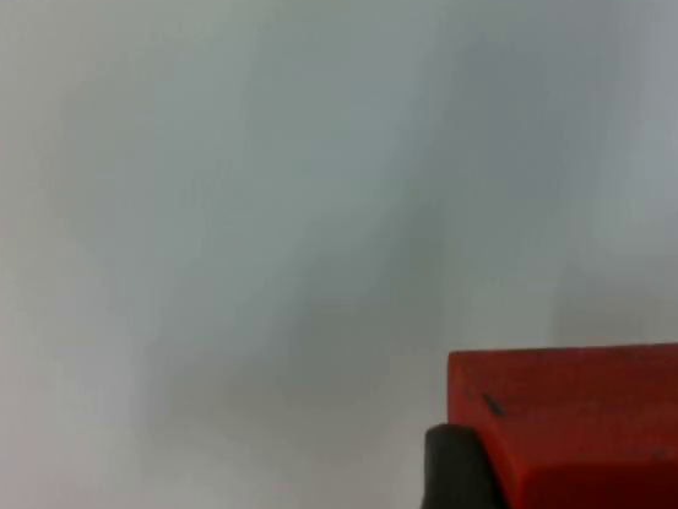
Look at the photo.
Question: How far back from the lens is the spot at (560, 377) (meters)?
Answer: 0.115 m

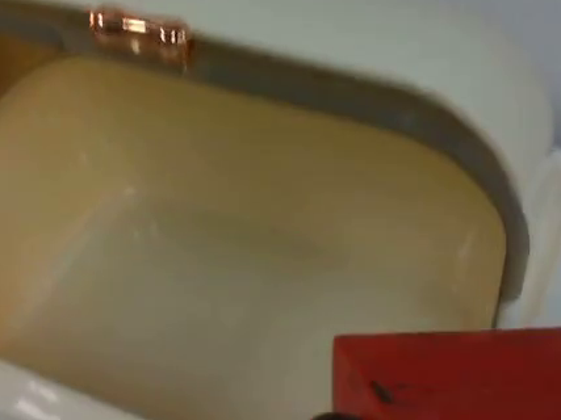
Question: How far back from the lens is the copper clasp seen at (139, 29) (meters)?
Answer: 0.336 m

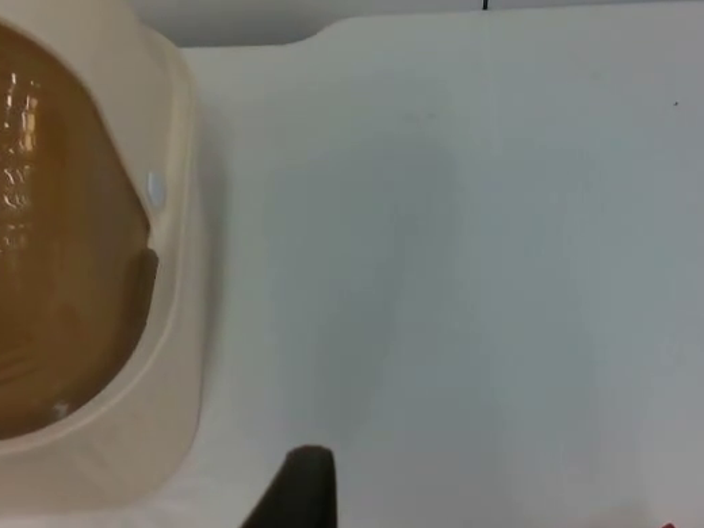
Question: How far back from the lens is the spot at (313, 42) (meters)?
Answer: 0.663 m

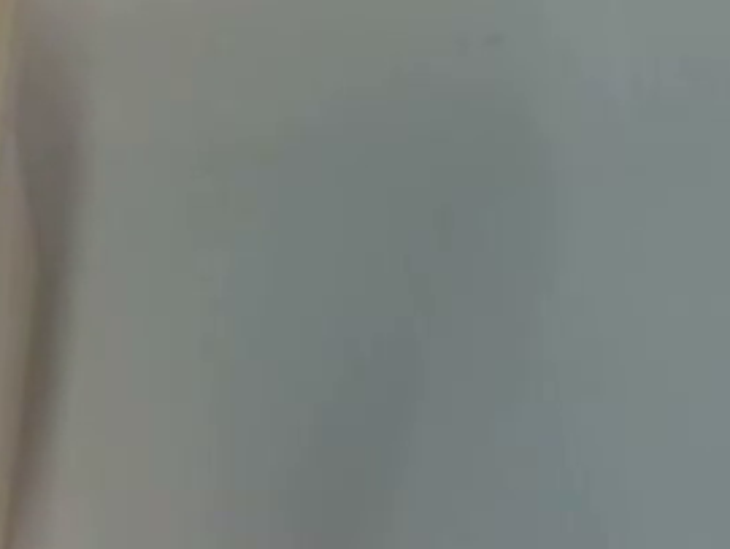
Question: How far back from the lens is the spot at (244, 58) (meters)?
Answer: 0.611 m

